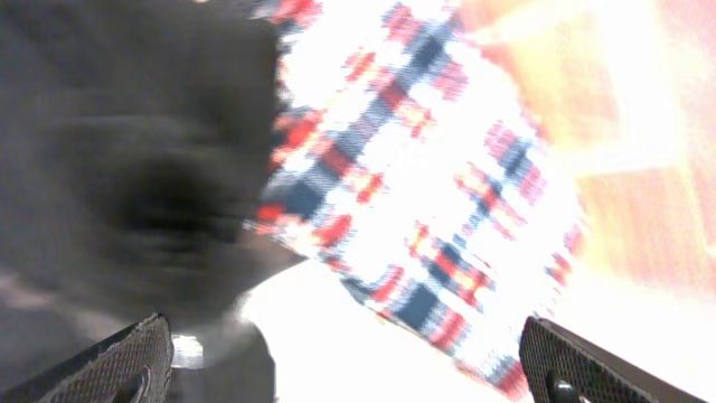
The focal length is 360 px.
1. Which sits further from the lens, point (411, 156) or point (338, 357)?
point (338, 357)
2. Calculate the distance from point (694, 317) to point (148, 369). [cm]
46.6
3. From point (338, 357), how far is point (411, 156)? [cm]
13.6
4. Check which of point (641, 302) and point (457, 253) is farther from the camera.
point (641, 302)
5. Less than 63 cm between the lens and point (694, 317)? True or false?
true
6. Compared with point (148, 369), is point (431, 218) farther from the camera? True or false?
true
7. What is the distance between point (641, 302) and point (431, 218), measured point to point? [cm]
28.3
